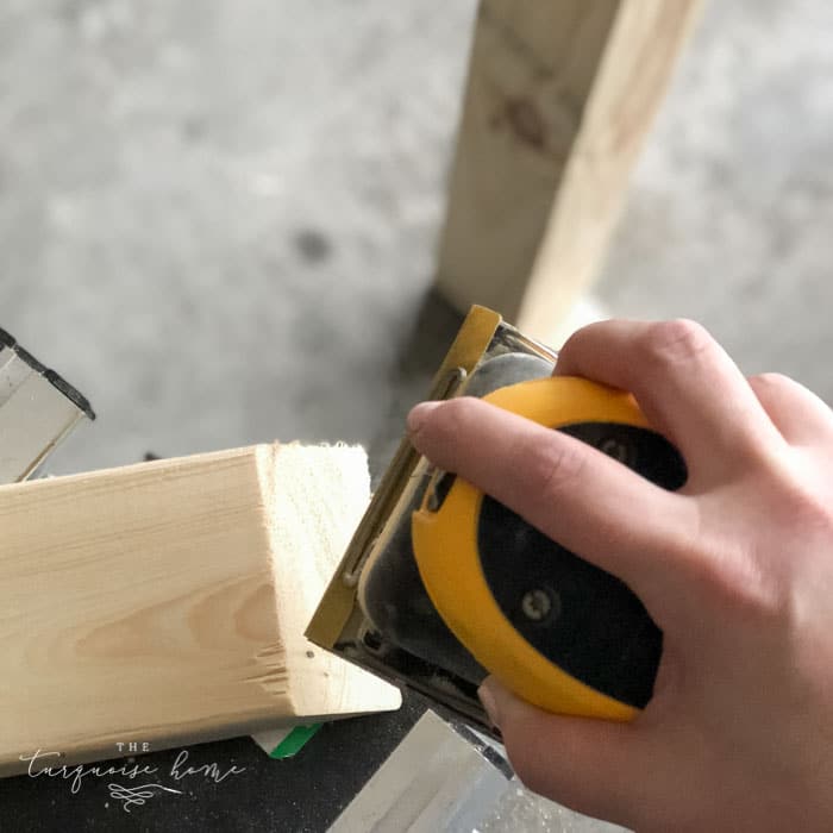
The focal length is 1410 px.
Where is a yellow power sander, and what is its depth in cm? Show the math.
Pixel: (496, 564)
Endpoints: (468, 721), (536, 343)
Span in the image = √((536 − 468)² + (721 − 343)²) = 384 px
Physical span ≈ 11.5 cm
Depth = focal length × physical span / span in the image = 1410 × 11.5 / 384 = 42.2 cm
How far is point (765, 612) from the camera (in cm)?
38.5
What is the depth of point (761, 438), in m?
0.401
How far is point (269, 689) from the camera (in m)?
0.481
